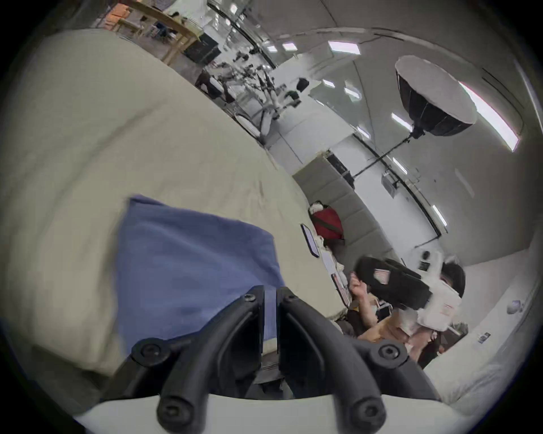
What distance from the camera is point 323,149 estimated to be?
2699mm

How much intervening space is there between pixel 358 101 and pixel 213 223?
935.9 centimetres

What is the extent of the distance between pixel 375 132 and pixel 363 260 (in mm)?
9661

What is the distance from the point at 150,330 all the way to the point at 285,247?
38.7 cm

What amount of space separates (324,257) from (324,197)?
550mm

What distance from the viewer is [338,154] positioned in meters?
7.212

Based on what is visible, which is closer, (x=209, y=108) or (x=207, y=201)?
(x=207, y=201)

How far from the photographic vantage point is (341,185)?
3.581 feet

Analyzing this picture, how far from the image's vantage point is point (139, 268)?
114mm

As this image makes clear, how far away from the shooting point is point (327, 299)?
0.488m

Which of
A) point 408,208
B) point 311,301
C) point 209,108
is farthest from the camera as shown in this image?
point 408,208

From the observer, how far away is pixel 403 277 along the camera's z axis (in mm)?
147

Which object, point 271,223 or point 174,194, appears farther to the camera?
point 271,223

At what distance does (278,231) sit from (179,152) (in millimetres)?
329

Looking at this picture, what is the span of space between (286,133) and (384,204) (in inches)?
218.46

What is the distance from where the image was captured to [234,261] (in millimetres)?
232

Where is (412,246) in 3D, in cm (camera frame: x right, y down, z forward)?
(576.7, 117.8, 486.6)

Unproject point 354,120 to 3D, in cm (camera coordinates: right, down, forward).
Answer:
(480.4, -567.8, 746.0)

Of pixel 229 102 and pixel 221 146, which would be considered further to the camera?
pixel 229 102

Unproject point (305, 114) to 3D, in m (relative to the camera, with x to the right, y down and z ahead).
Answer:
(0.741, -2.278, 3.037)

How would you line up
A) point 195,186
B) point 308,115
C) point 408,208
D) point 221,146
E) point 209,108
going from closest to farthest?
point 195,186
point 221,146
point 209,108
point 308,115
point 408,208

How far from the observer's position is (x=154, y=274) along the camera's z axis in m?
0.124

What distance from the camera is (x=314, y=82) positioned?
9.034 ft
